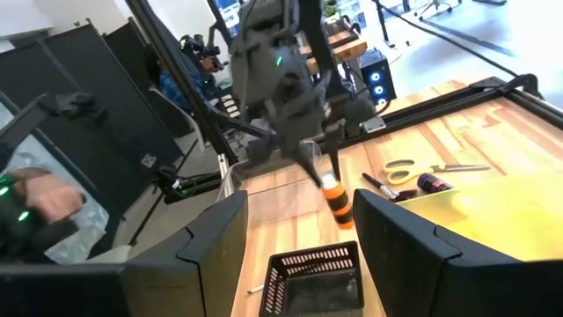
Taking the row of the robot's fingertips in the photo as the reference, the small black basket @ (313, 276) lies below it.
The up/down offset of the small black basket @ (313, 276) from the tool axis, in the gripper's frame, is 31.2 cm down.
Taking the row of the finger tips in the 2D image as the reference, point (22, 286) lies below it.
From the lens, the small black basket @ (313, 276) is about 49.7 cm away.
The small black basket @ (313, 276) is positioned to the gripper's right.
